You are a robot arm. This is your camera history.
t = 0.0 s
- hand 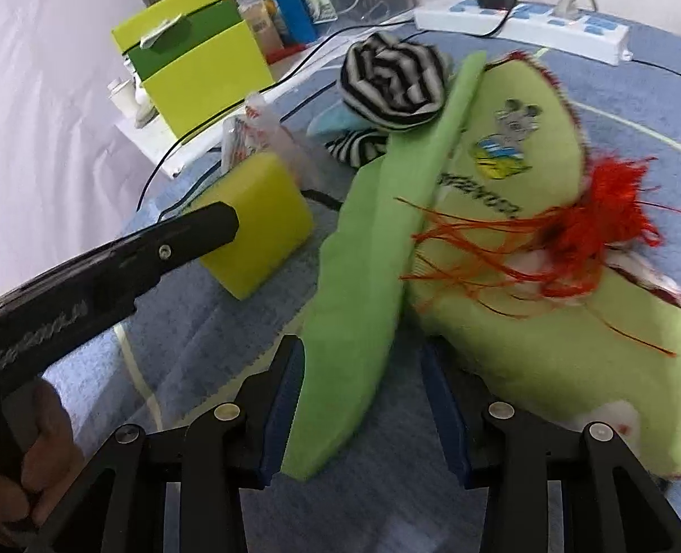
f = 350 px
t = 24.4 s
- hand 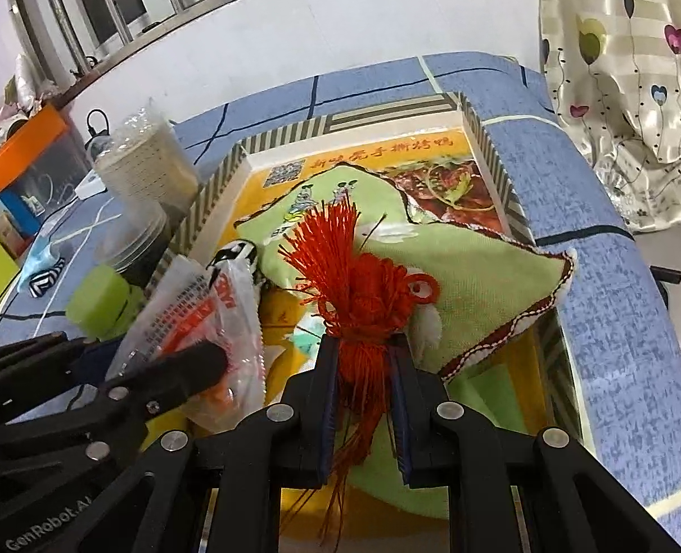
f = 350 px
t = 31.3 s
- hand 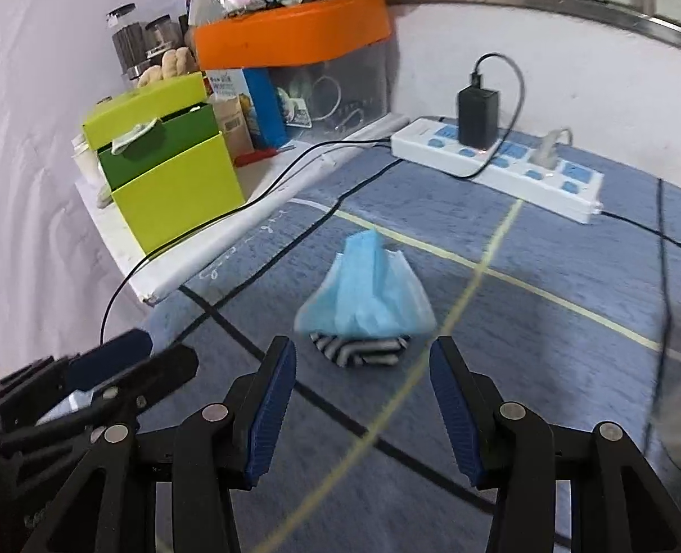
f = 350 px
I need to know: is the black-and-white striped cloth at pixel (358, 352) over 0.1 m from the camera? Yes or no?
yes
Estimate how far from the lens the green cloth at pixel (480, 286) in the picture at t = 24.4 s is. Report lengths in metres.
0.113 m
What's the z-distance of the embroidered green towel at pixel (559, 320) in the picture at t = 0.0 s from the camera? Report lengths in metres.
0.094 m
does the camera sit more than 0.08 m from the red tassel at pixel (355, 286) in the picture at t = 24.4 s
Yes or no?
yes
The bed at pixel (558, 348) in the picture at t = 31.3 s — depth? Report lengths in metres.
0.201 m
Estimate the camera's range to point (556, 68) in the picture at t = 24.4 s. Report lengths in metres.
0.422 m
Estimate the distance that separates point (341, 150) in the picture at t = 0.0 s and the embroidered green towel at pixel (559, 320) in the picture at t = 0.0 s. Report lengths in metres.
0.161 m
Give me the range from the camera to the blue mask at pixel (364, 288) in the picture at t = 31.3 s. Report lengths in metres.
0.210 m
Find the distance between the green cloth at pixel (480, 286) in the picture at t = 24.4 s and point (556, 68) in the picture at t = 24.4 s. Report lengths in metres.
0.566 m
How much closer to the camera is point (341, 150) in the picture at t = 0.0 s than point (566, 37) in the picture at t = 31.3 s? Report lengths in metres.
0.085 m
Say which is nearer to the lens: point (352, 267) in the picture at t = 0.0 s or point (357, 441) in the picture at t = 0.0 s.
point (357, 441) in the picture at t = 0.0 s
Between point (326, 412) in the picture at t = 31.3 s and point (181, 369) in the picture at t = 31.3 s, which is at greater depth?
point (326, 412) in the picture at t = 31.3 s
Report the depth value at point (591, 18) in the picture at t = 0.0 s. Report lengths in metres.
0.213 m
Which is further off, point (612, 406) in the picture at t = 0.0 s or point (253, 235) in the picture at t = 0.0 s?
point (253, 235) in the picture at t = 0.0 s
